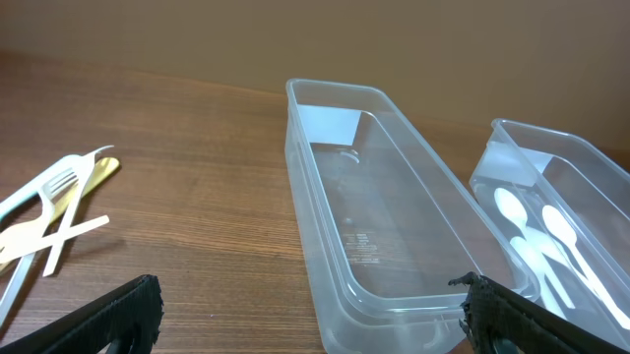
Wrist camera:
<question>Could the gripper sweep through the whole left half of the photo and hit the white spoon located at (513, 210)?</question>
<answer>no</answer>
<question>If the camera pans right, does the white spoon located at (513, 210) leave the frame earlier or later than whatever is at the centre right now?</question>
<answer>later</answer>
